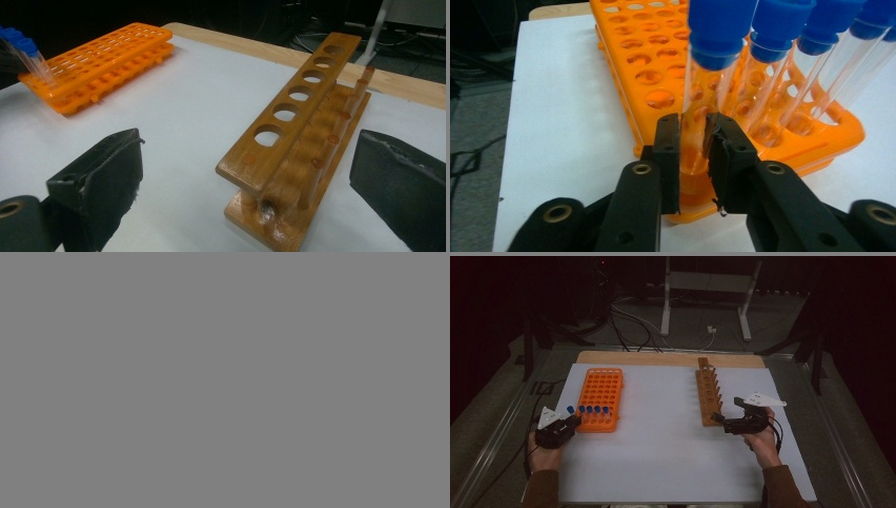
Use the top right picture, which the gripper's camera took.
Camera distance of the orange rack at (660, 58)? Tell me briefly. The orange rack at (660, 58) sits about 17.2 centimetres away.
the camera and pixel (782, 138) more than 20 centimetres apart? no
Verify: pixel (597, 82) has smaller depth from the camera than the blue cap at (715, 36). no
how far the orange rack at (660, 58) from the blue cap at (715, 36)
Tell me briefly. About 12.2 centimetres apart.
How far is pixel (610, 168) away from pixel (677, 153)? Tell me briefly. Somewhere around 10.0 centimetres.
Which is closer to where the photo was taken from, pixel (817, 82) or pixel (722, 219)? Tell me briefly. It looks like pixel (817, 82) is nearer.
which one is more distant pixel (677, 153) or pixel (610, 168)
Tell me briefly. Pixel (610, 168) is further.
